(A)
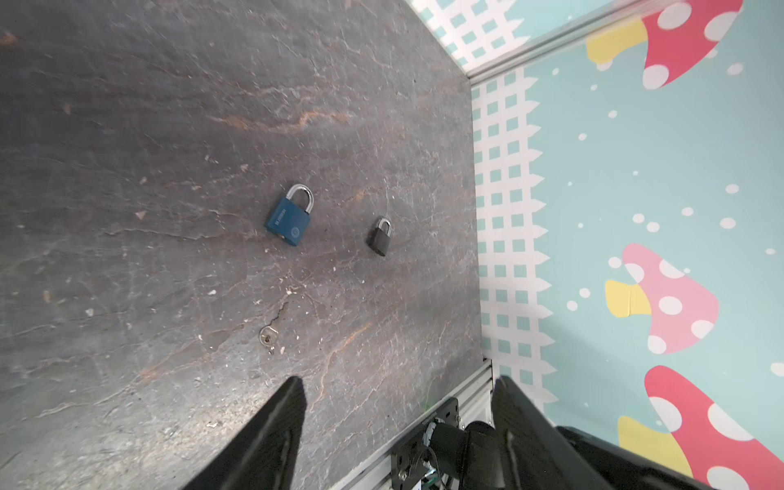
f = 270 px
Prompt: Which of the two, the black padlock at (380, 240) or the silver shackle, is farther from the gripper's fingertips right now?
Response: black padlock

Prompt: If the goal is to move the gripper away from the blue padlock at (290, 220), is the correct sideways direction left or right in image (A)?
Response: right

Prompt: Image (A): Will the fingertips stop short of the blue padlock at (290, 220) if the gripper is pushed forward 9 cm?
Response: Yep.

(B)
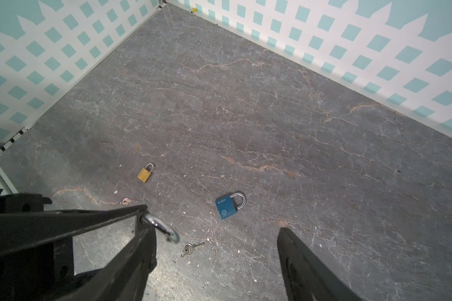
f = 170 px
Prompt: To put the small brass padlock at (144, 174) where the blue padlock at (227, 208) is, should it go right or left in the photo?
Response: right

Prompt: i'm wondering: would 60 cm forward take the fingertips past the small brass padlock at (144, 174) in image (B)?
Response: Yep.

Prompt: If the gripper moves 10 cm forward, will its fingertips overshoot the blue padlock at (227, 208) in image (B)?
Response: Nope.

